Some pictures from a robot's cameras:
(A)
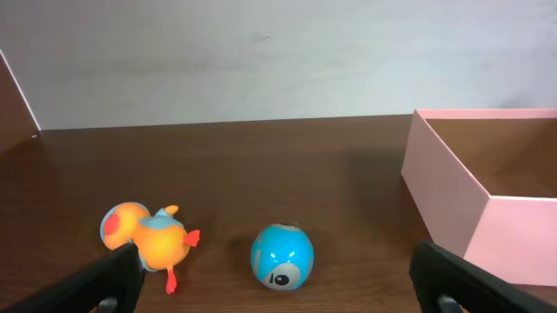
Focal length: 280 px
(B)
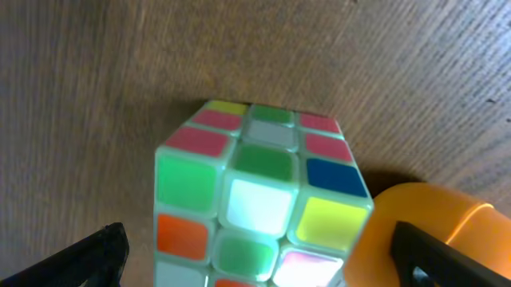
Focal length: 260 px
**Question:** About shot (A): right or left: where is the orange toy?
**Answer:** Left.

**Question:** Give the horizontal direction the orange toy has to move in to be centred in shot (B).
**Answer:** Left.

